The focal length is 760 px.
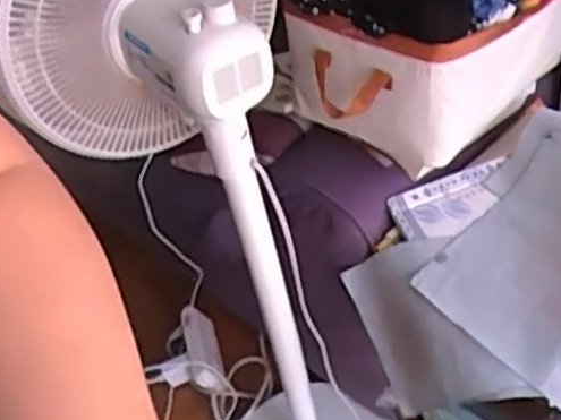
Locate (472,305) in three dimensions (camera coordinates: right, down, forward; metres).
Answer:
(0.251, 0.126, 0.977)

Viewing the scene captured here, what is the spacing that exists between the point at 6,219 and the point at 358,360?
1.039 metres

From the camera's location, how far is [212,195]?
135.8cm

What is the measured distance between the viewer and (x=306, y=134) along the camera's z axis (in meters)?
1.201

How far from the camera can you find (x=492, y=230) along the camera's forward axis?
1031 mm

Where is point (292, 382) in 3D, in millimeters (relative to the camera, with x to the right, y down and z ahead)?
(24, 269, 1222)

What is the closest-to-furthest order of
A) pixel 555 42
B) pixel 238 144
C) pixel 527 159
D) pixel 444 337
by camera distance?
1. pixel 238 144
2. pixel 444 337
3. pixel 527 159
4. pixel 555 42

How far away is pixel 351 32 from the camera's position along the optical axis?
3.157 feet

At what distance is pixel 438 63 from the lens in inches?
35.79

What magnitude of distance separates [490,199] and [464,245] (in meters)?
0.101

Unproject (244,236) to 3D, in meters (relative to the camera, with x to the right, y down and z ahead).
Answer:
(-0.043, 0.033, 1.010)

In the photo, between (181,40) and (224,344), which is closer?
(181,40)

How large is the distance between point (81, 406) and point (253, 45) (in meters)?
0.464

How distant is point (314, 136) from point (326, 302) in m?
0.263

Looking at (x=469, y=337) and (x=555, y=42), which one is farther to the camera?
(x=555, y=42)

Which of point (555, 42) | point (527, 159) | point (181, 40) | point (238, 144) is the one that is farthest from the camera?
point (555, 42)

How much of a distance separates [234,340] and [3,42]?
1.015 metres

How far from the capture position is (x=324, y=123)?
43.83 inches

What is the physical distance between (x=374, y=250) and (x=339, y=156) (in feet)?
0.514

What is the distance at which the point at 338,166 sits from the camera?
1.160 meters

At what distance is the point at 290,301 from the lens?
1.089 m

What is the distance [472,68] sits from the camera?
0.925m

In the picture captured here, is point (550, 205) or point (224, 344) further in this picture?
point (224, 344)
